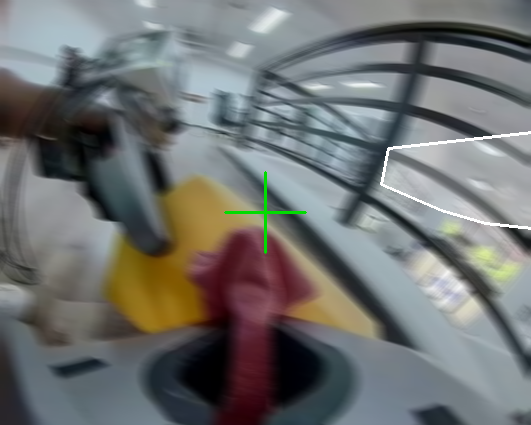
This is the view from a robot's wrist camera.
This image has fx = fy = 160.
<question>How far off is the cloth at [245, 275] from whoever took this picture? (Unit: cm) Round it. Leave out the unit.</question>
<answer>9</answer>
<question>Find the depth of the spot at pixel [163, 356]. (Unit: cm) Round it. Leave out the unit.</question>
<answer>4</answer>
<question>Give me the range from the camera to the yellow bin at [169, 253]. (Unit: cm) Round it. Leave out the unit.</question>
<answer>10</answer>
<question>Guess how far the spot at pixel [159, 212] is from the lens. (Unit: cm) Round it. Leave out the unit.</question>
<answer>10</answer>
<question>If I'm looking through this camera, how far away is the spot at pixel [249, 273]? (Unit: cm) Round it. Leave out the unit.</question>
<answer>9</answer>
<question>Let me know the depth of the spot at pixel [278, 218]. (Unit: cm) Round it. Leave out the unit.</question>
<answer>72</answer>
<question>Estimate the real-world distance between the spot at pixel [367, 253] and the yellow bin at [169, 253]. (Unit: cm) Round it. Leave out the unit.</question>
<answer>59</answer>
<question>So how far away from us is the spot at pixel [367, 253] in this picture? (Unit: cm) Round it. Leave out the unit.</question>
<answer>50</answer>
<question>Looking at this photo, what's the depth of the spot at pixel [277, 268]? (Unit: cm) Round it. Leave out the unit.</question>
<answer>10</answer>
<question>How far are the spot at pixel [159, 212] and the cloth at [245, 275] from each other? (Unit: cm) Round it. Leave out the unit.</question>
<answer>8</answer>
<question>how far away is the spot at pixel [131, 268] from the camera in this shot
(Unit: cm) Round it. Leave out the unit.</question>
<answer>10</answer>
